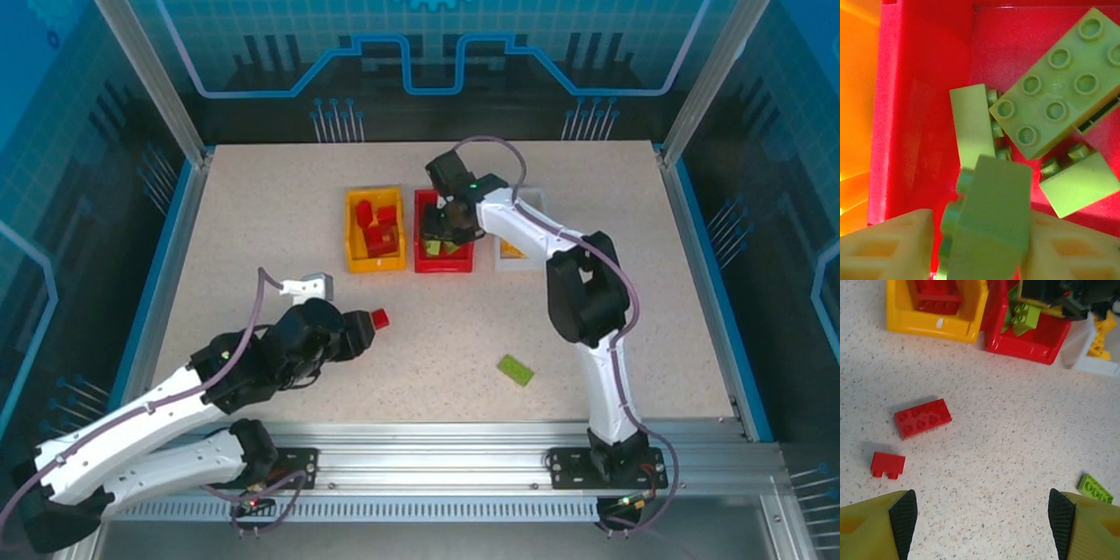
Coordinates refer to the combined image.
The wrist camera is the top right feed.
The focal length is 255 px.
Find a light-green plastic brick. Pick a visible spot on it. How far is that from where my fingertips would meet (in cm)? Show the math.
Where the fingertips would meet: at (973, 221), depth: about 9.3 cm
Light-green plastic brick: at (988, 215), depth: about 7.0 cm
Forward = object depth - fingertip depth = 7.0 - 9.3 = -2.3 cm
Right of the fingertips: about 0.4 cm
Down from the fingertips: about -1.0 cm
Distance = sqrt(forward^2 + right^2 + down^2) = sqrt((-2.3)^2 + 0.4^2 + (-1.0)^2) = 2.5 cm
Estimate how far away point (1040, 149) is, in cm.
11.2
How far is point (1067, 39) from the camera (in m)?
0.106
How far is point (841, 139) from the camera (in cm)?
11.5
